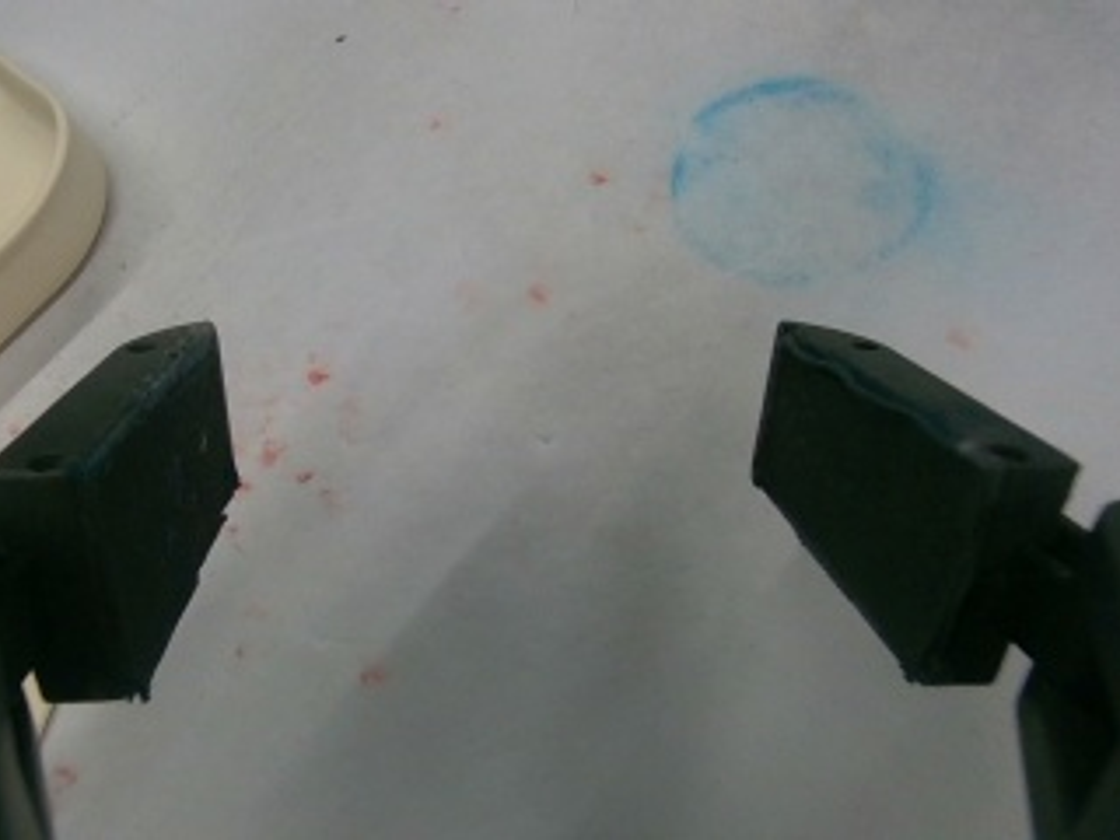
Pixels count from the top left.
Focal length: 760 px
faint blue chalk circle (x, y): (803,180)
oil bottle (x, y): No oil bottle visible
